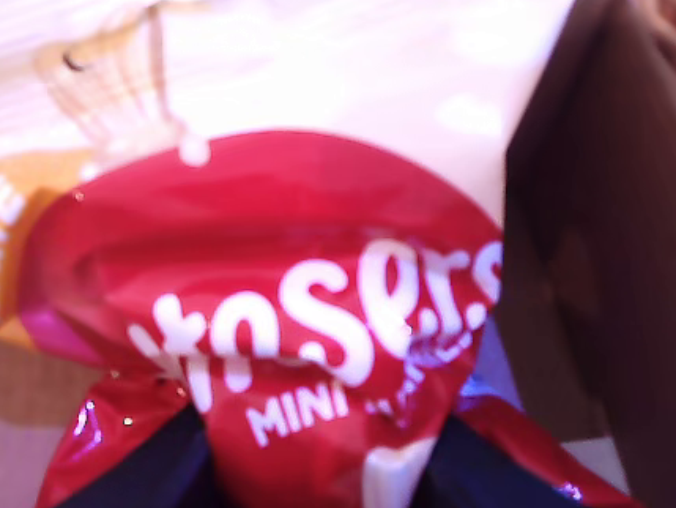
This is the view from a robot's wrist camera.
What's the z-distance of the spot at pixel (442, 169) from the camera?
[A] 51 mm
[B] 94 mm

[B] 94 mm

What's the z-distance of the spot at pixel (62, 144) from the camera?
[A] 94 mm
[B] 67 mm

[A] 94 mm

What distance is the spot at pixel (311, 363) from the camera at?
[A] 320 mm
[B] 595 mm
[C] 92 mm
[D] 172 mm

[C] 92 mm

Checking: how far is the spot at pixel (68, 218) from my camera right now?
[A] 43 mm
[B] 93 mm
[C] 9 mm
[D] 20 mm

[B] 93 mm

Distance of the spot at pixel (473, 328) from the lens?
[A] 102 mm
[B] 59 mm
[C] 175 mm

[A] 102 mm

Measure the spot at pixel (311, 363) to the spot at pixel (442, 169), straight line.
[A] 30 mm
[B] 52 mm

[A] 30 mm

Say the depth of the spot at pixel (303, 74).
[A] 93 mm
[B] 159 mm
[C] 54 mm
[D] 32 mm

[A] 93 mm

Looking at this photo, what's the depth of the spot at pixel (358, 281)?
[A] 186 mm
[B] 264 mm
[C] 93 mm
[D] 132 mm

[C] 93 mm

